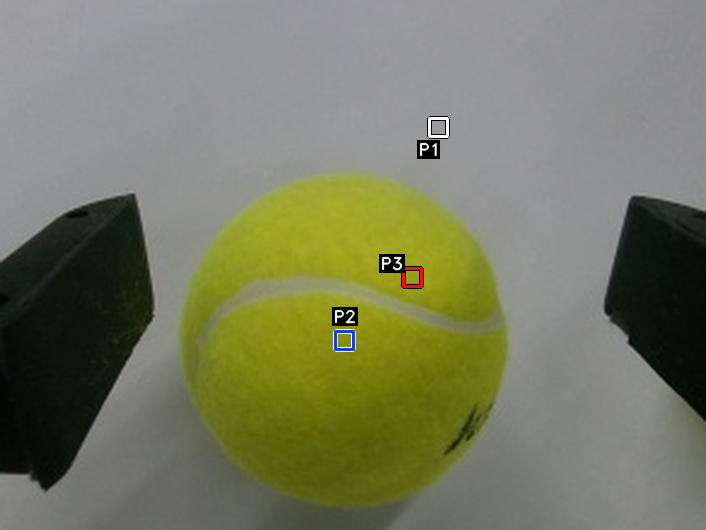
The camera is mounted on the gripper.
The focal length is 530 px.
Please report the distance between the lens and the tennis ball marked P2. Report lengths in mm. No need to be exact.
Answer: 80 mm
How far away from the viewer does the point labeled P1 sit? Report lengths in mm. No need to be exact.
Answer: 173 mm
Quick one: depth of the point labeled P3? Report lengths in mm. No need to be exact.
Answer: 84 mm
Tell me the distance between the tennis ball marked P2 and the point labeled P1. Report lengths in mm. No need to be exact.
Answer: 113 mm
